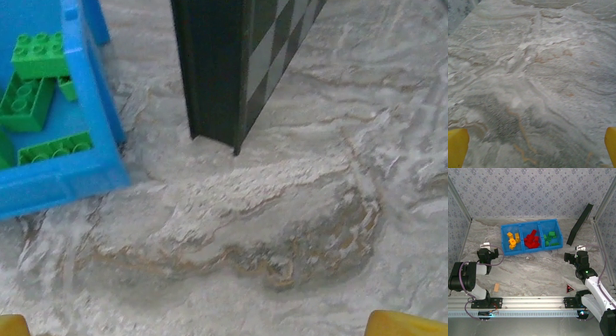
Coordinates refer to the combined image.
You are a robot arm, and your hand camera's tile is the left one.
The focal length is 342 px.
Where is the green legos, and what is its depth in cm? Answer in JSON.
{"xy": [10, 101], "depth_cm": 29.2}
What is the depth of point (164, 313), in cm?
22.0
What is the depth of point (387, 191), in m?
0.25
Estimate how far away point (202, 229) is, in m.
0.24
